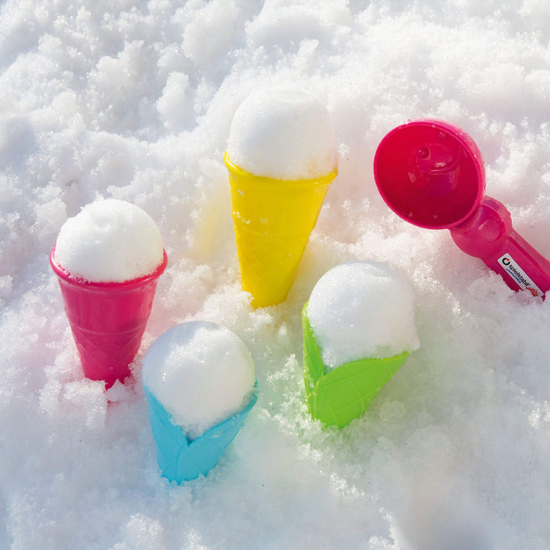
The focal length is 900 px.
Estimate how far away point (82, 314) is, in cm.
57.3
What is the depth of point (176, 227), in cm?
68.2
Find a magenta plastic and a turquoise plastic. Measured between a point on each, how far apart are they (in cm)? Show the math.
Magenta plastic: pixel (108, 320), depth ≈ 57.4 cm
Turquoise plastic: pixel (186, 450), depth ≈ 53.2 cm
Difference across the image ≈ 9.2 cm
Depth difference = 57.4 − 53.2 = 4.2 cm
Straight-line distance = √(difference across the image² + depth difference²) = √(9.2² + 4.2²) = 10.1 cm
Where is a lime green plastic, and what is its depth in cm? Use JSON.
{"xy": [343, 382], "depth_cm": 55.0}
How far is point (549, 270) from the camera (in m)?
0.595
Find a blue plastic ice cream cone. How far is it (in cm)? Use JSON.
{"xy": [196, 395], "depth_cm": 52.2}
